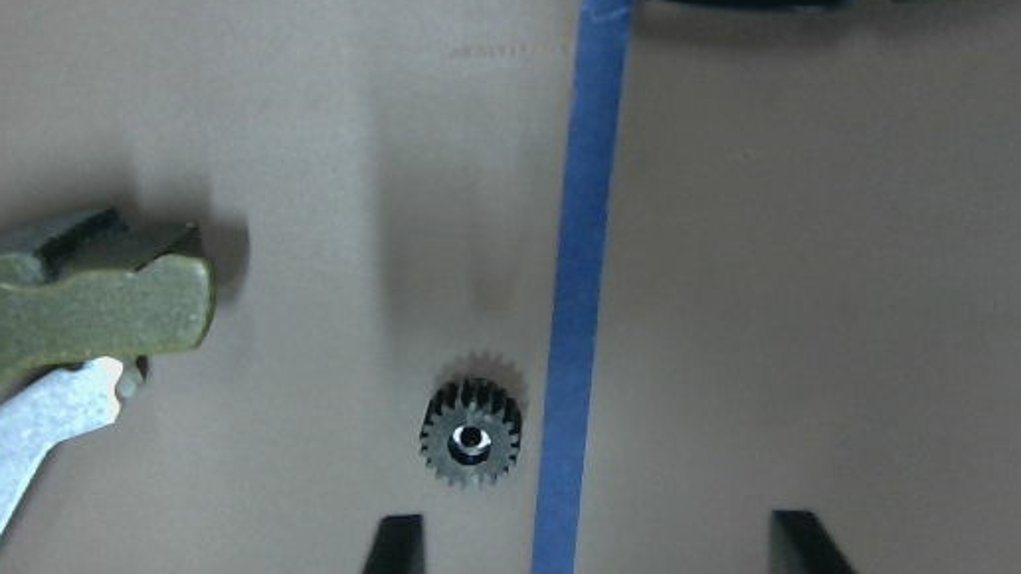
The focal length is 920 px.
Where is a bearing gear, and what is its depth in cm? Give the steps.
Pixel: (471, 428)
Edges: (470, 377), (470, 483)
Span in pixels = 483 - 377 = 106 px
Physical span ≈ 2.3 cm
Distance from the camera = focal length × physical span / span in pixels = 920 × 2.3 / 106 = 20.0 cm
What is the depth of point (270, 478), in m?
0.213
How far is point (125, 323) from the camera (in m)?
0.180
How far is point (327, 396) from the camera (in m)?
0.207
